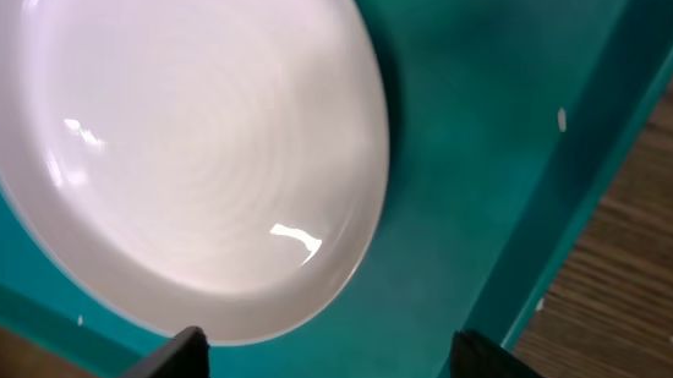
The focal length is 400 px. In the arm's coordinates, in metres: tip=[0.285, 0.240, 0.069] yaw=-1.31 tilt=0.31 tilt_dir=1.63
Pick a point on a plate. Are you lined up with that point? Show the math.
Plate: at (179, 111)
Where the gripper would land: (383, 230)
Gap right in the image ≈ -0.090 m
Gap up in the image ≈ 0.042 m
Image right, in the arm's axes = (cos(yaw), sin(yaw)) = (cos(-1.31), sin(-1.31)) = (0.258, -0.966)
Image up, in the arm's axes = (-sin(yaw), cos(yaw)) = (0.966, 0.258)
Move = gap right · image right + gap up · image up = -0.090 · (0.258, -0.966) + 0.042 · (0.966, 0.258) = (0.017, 0.098) m
Goal = tip + move = (0.285, 0.240) + (0.017, 0.098) = (0.302, 0.338) m
Length of the move = √(0.017² + 0.098²) = 0.099 m
Lined up (within 0.02 m)? 0.099 ≥ 0.02, so no
